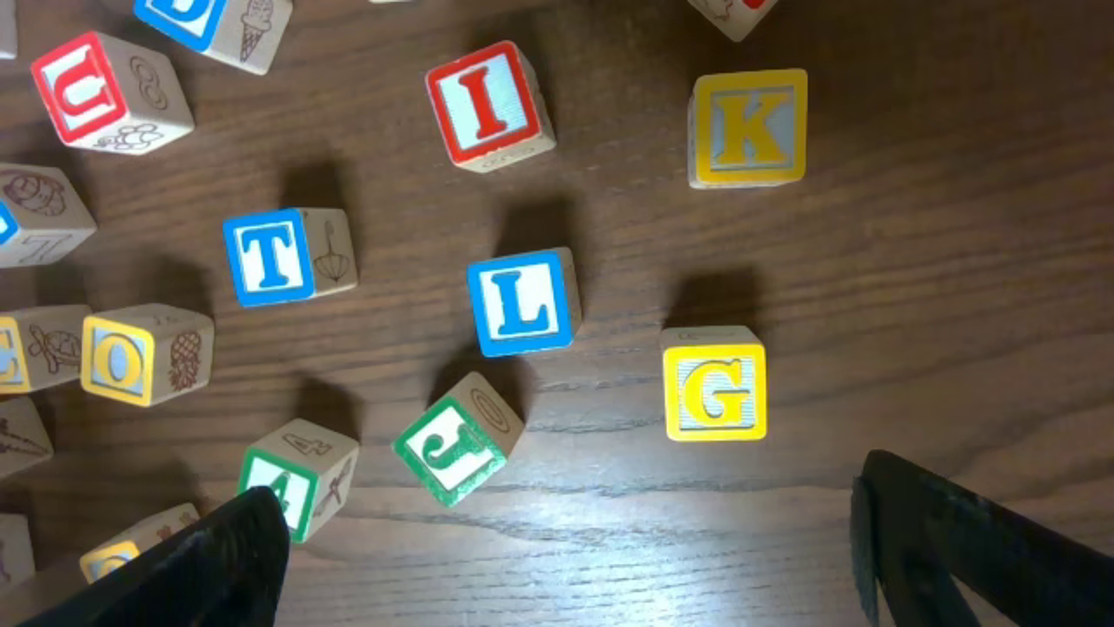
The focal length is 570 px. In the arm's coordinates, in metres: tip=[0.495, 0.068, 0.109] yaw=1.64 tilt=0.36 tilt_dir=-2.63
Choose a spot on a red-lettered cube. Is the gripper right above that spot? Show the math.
Red-lettered cube: at (484, 94)
Spot straight below the gripper: (603, 374)
Error right in the image ≈ -0.034 m
Error up in the image ≈ 0.092 m
Image right, in the arm's axes = (cos(yaw), sin(yaw)) = (cos(1.64), sin(1.64)) = (-0.069, 0.998)
Image up, in the arm's axes = (-sin(yaw), cos(yaw)) = (-0.998, -0.069)
Move = error right * image right + error up * image up = -0.034 * (-0.069, 0.998) + 0.092 * (-0.998, -0.069) = (-0.089, -0.040) m
Goal = tip + move = (0.495, 0.068) + (-0.089, -0.040) = (0.406, 0.028) m
Length of the move = sqrt((-0.089)^2 + (-0.040)^2) = 0.098 m
Lined up (within 0.02 m)? 0.098 >= 0.02, so no
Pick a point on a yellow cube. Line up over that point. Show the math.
Yellow cube: at (714, 356)
Spot straight below the gripper: (603, 374)
Error right in the image ≈ 0.036 m
Error up in the image ≈ 0.014 m
Image right, in the arm's axes = (cos(yaw), sin(yaw)) = (cos(1.64), sin(1.64)) = (-0.069, 0.998)
Image up, in the arm's axes = (-sin(yaw), cos(yaw)) = (-0.998, -0.069)
Move = error right * image right + error up * image up = 0.036 * (-0.069, 0.998) + 0.014 * (-0.998, -0.069) = (-0.016, 0.035) m
Goal = tip + move = (0.495, 0.068) + (-0.016, 0.035) = (0.479, 0.103) m
Length of the move = sqrt((-0.016)^2 + 0.035^2) = 0.038 m
Lined up before moving (within 0.02 m)? 0.038 >= 0.02, so no
